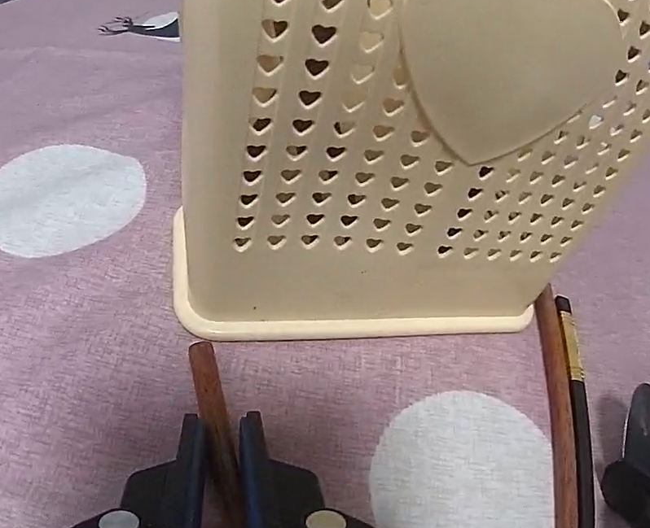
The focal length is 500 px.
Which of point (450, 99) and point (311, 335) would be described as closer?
point (450, 99)

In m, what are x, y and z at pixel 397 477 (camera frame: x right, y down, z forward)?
(0.022, 0.058, 0.130)

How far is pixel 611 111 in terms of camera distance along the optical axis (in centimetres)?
10.9

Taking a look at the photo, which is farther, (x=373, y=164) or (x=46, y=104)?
(x=46, y=104)

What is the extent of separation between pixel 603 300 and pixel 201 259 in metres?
0.18

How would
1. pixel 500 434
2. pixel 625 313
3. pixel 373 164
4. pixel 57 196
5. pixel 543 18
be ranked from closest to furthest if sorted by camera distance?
pixel 543 18 → pixel 373 164 → pixel 500 434 → pixel 57 196 → pixel 625 313

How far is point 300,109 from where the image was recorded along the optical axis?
9.6cm

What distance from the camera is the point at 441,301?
160 millimetres

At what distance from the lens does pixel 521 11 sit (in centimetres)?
8.5

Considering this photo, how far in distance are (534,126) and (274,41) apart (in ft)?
0.21

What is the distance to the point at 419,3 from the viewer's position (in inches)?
3.21

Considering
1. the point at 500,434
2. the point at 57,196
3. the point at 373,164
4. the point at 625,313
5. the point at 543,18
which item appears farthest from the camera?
the point at 625,313

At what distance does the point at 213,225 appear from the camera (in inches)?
4.64

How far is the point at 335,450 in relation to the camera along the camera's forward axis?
131mm

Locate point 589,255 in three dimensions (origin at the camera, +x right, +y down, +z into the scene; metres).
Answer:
(0.136, -0.007, 0.229)

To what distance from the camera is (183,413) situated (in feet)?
0.42

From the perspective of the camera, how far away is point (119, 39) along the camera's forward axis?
0.28m

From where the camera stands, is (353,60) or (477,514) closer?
(353,60)

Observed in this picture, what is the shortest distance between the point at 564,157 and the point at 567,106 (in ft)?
0.06

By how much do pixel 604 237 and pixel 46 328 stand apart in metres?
0.27

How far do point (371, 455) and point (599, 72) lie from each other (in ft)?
0.38

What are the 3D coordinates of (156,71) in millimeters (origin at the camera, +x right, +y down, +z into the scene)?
(-91, -112, 259)
